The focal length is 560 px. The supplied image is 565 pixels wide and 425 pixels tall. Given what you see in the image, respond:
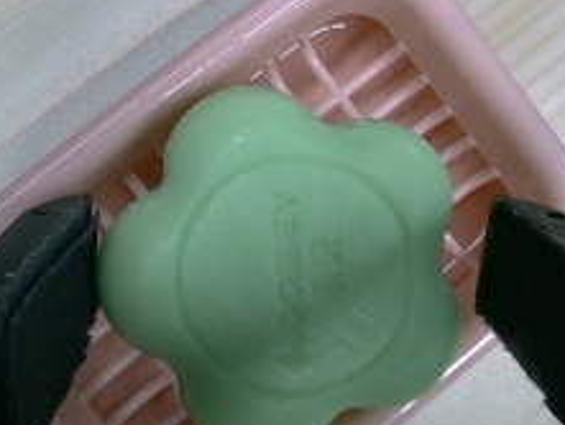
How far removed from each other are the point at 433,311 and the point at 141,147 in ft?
0.21

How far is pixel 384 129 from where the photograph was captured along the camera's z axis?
3.60 inches

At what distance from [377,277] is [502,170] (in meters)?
0.06

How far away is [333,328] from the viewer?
9.2cm

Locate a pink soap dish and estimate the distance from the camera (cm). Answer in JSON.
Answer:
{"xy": [520, 131], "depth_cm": 12.3}

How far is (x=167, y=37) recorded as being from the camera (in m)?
0.14

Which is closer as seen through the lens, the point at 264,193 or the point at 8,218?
the point at 264,193

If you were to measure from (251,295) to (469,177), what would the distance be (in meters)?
0.07

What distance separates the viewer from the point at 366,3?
0.12 meters

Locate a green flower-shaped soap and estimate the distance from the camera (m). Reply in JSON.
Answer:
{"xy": [279, 270], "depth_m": 0.082}

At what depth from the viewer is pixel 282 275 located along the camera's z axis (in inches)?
3.30

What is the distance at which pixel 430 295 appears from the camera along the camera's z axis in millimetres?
96

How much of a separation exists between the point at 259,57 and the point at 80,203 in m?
0.05

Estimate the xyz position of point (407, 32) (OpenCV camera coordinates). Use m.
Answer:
(0.027, -0.040, 0.124)

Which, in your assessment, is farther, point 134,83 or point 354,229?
point 134,83

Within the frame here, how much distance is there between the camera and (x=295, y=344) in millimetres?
92

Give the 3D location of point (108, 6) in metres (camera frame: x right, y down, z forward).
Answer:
(-0.044, -0.052, 0.135)

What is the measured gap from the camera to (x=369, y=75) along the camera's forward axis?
128mm

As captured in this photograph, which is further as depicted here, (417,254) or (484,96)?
(484,96)
